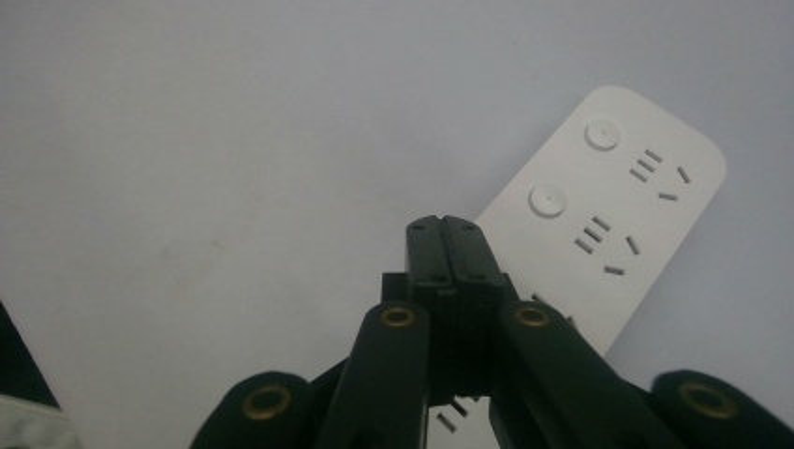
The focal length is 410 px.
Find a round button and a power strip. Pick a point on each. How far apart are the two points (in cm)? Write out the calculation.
Round button: pixel (547, 199), depth ≈ 16.3 cm
Power strip: pixel (588, 219), depth ≈ 16.1 cm
Offset across the image ≈ 1.8 cm
Depth offset = 16.3 - 16.1 = 0.2 cm
Distance = sqrt(offset across the image^2 + depth offset^2) = sqrt(1.8^2 + 0.2^2) = 1.8 cm
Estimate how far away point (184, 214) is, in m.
0.20
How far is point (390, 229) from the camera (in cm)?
19.4
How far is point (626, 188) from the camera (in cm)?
16.6
